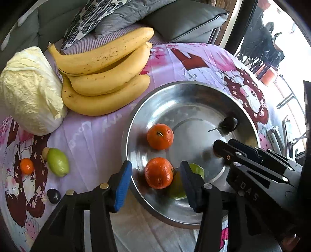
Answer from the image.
Question: How far should the jaws open to grab the mandarin @ (159, 173)? A rough figure will do.
Answer: 0.04 m

Question: If I drew a straight line from the pink cartoon-print cloth @ (93, 139) to the steel bowl @ (136, 120), how long would it be? A rough figure will do.
Answer: 0.08 m

Question: How far into the scene is the steel bowl @ (136, 120), counting from the camera? A rough figure will do.
Answer: 0.17 m

Question: Using depth, how far is the green oval fruit @ (57, 161) from the dark cherry @ (229, 123)? A rough figure will do.
Answer: 0.30 m

Question: Depth to the pink cartoon-print cloth @ (93, 139), please. A rough figure will do.
Answer: 0.18 m

